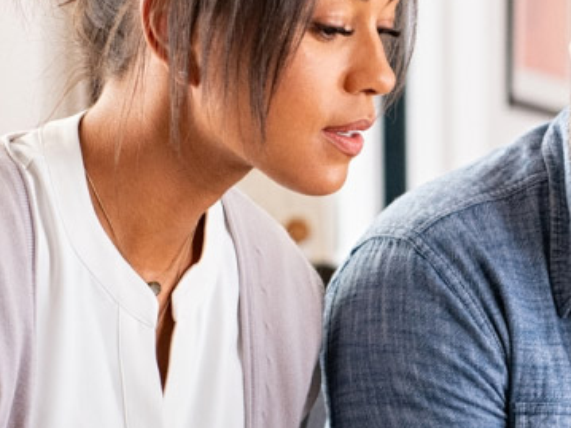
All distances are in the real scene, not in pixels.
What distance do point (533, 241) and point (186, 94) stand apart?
0.36 m

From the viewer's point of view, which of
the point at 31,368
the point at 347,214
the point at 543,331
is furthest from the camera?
the point at 347,214

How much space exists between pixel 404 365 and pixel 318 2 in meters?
0.31

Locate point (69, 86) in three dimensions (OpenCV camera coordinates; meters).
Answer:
(-0.15, -0.09, 1.40)

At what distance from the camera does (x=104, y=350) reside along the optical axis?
1254mm

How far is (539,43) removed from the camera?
16.0ft

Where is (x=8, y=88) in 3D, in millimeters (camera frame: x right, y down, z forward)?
(-416, -193, 3060)

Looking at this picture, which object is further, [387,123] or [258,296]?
[387,123]

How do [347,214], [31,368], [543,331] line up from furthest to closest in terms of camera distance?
[347,214] > [543,331] > [31,368]

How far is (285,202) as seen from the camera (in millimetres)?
4124

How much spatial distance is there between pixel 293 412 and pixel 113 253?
22 cm

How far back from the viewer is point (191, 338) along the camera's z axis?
1329 mm

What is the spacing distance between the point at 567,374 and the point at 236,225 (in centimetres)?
27

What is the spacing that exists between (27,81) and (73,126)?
1.84 meters

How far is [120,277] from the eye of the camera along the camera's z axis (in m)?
1.26

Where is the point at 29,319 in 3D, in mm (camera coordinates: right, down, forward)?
(-151, 63, 1202)

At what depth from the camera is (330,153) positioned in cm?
123

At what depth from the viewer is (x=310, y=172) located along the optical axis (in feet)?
4.02

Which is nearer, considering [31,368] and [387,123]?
[31,368]

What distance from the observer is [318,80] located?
1.22m

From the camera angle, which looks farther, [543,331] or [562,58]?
[562,58]

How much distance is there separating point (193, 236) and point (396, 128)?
3277 mm

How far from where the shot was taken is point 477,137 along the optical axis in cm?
463
